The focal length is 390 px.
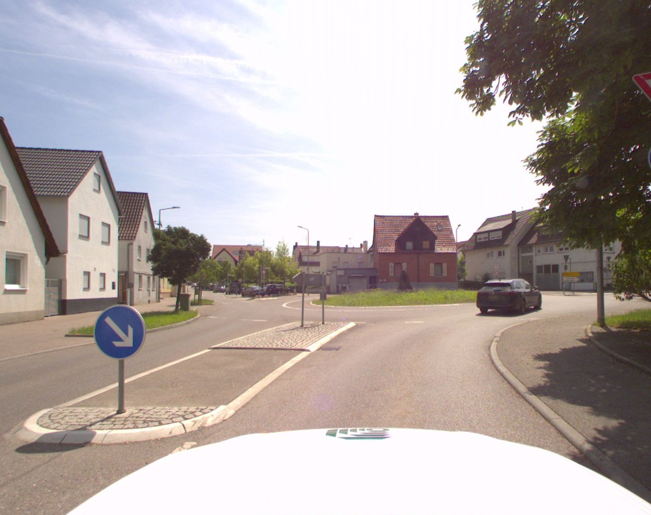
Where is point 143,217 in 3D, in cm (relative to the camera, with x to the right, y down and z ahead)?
(-1426, -306, 3227)

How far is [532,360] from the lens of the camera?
6283 millimetres

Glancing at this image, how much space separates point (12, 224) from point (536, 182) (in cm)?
1851

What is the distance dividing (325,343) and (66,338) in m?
7.61

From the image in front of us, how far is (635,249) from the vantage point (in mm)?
8746

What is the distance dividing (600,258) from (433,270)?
119ft

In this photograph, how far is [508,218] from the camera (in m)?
56.6

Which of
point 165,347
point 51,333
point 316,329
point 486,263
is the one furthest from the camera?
point 486,263

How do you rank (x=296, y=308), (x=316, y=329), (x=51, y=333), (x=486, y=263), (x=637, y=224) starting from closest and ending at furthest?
(x=637, y=224)
(x=316, y=329)
(x=51, y=333)
(x=296, y=308)
(x=486, y=263)

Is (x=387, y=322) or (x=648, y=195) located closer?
(x=648, y=195)

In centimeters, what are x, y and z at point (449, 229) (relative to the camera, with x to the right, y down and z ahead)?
(1572, -340, 4788)

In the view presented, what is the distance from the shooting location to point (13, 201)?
16.3 m

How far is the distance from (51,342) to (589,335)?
518 inches

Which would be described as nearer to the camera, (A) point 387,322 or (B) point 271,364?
(B) point 271,364

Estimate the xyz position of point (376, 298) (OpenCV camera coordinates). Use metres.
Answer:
(3.41, 2.66, 24.71)

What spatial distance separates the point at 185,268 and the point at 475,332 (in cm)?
1480

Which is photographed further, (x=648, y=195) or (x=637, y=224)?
(x=648, y=195)

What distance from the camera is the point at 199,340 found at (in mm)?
10562

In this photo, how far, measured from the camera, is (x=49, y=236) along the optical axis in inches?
716

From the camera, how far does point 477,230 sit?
6171 cm

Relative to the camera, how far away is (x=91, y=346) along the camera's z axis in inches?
403

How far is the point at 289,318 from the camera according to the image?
55.6 feet

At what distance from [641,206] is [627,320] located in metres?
2.80
